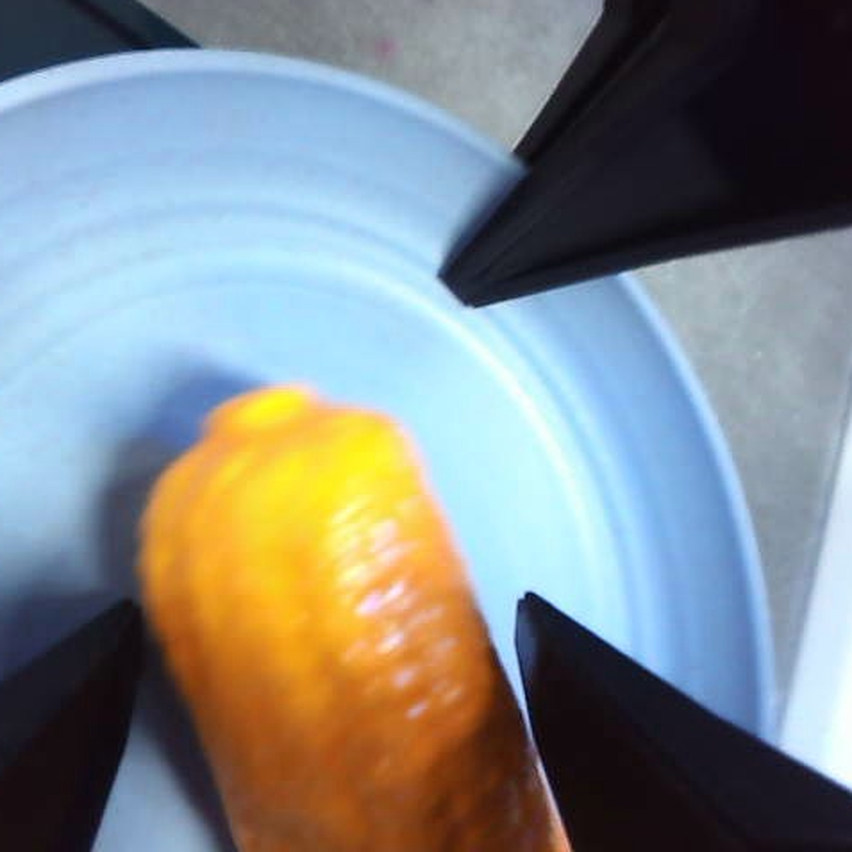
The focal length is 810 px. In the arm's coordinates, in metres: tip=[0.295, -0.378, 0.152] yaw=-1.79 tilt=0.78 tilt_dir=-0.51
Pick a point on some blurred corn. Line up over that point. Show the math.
Blurred corn: pixel (320, 622)
Where the gripper would land: (338, 619)
Offset right in the image ≈ -0.008 m
Offset up in the image ≈ -0.004 m
Image right, in the arm's axes = (cos(yaw), sin(yaw)) = (cos(-1.79), sin(-1.79)) = (-0.217, -0.976)
Image up, in the arm's axes = (-sin(yaw), cos(yaw)) = (0.976, -0.217)
Move = offset right × image right + offset up × image up = -0.008 × (-0.217, -0.976) + (-0.004) × (0.976, -0.217) = (-0.002, 0.009) m
New position = tip + move = (0.295, -0.378) + (-0.002, 0.009) = (0.293, -0.369) m
Length of the move = √((-0.002)² + 0.009²) = 0.009 m
Lined up before the move (within 0.02 m)? 0.009 < 0.02, so yes
